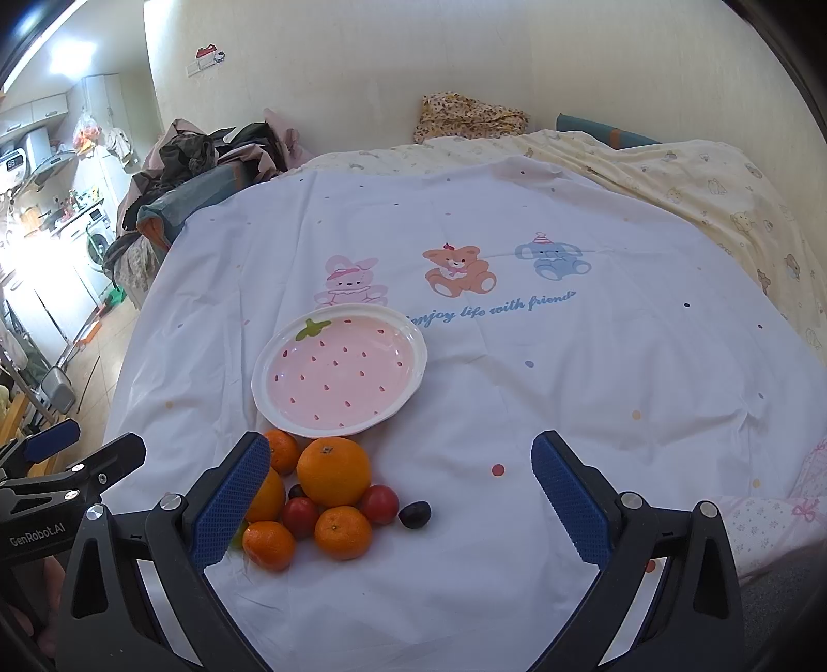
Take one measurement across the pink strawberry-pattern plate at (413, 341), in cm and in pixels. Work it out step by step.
Physical size: about 19.7 cm
Edges: (259, 410), (419, 330)
Size in pixels = sqrt((419 - 259)^2 + (410 - 330)^2) = 179 px
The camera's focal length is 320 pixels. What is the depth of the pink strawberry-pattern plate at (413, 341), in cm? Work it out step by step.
Depth = focal length * physical size / size in pixels = 320 * 19.7 / 179 = 35.2 cm
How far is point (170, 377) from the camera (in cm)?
33.9
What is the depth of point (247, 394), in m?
0.330
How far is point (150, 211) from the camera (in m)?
0.419
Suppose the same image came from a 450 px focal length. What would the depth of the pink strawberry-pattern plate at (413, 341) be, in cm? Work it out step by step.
Depth = focal length * physical size / size in pixels = 450 * 19.7 / 179 = 49.5 cm
